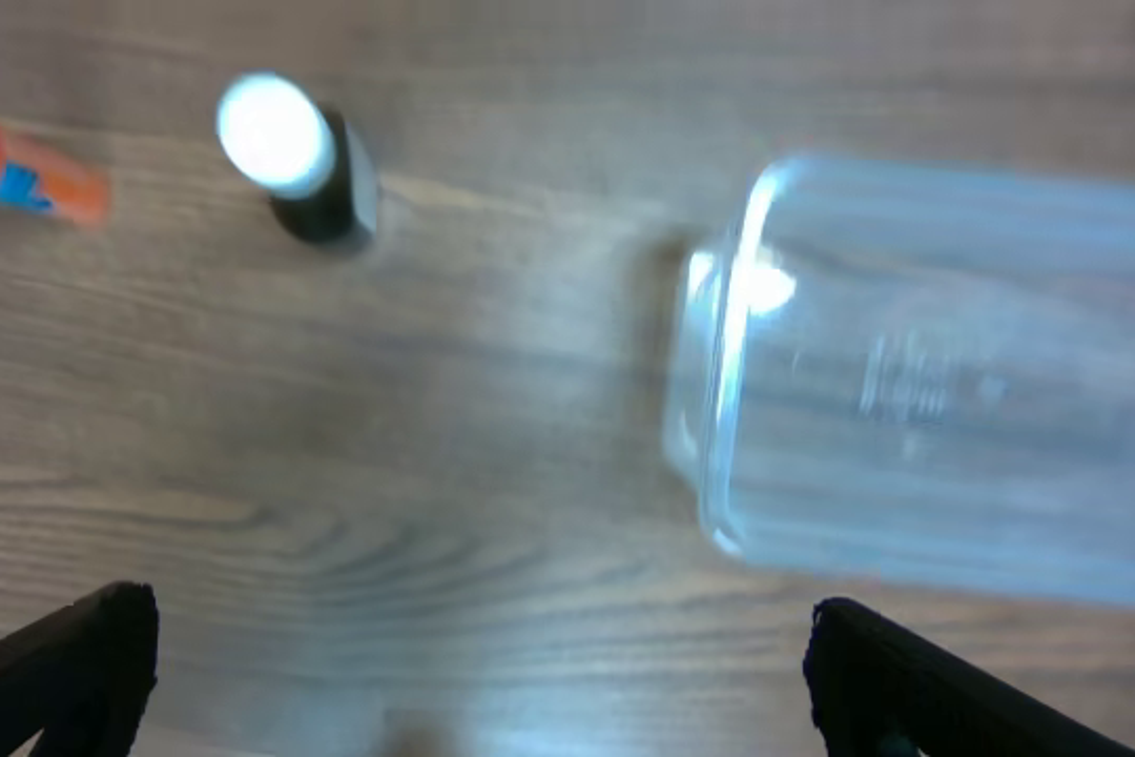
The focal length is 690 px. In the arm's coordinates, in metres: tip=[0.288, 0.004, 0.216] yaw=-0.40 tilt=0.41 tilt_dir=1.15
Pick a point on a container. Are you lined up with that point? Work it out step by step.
Container: at (909, 402)
Spot straight below the gripper: (473, 432)
Gap right in the picture ≈ 0.203 m
Gap up in the picture ≈ 0.015 m
Picture right, in the arm's axes = (cos(yaw), sin(yaw)) = (cos(-0.40), sin(-0.40)) = (0.921, -0.389)
Picture up, in the arm's axes = (-sin(yaw), cos(yaw)) = (0.389, 0.921)
Move = gap right × picture right + gap up × picture up = 0.203 × (0.921, -0.389) + 0.015 × (0.389, 0.921) = (0.193, -0.065) m
New position = tip + move = (0.288, 0.004) + (0.193, -0.065) = (0.481, -0.061) m
Length of the move = √(0.193² + (-0.065)²) = 0.204 m
Lined up (within 0.02 m)? 0.204 ≥ 0.02, so no
